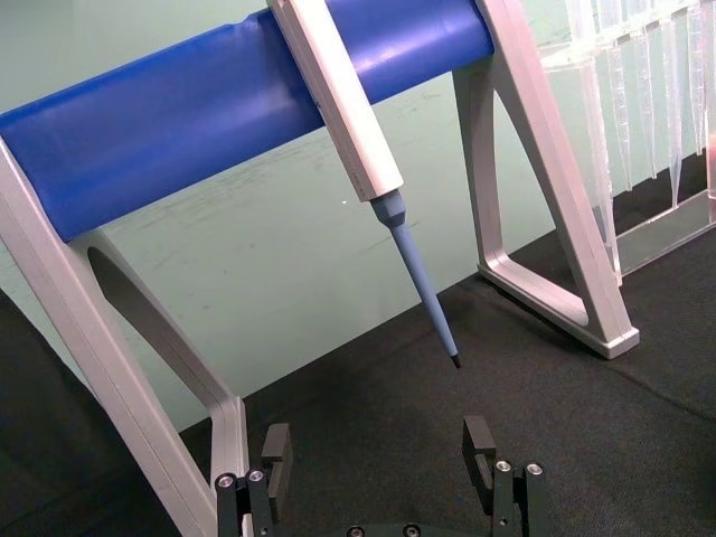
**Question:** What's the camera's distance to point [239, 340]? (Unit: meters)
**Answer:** Roughly 0.701 m

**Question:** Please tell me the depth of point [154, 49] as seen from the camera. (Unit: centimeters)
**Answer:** Roughly 55.5 cm

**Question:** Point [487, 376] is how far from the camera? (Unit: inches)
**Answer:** Roughly 12.6 in

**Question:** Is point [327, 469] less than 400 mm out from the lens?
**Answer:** Yep

